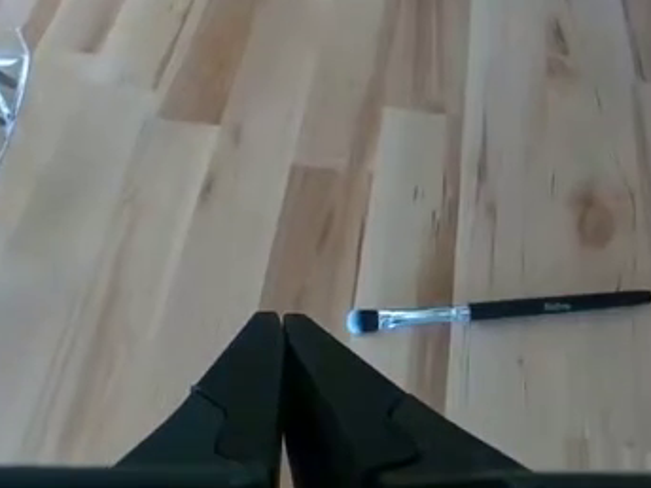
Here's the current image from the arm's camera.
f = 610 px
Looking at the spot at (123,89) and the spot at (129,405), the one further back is the spot at (123,89).
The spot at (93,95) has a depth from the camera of 34.9 cm.
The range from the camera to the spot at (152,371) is 26.7 cm.
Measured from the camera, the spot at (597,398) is 27.6 cm away.
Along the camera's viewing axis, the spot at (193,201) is 31.4 cm out.
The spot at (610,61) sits 38.0 cm from the camera.
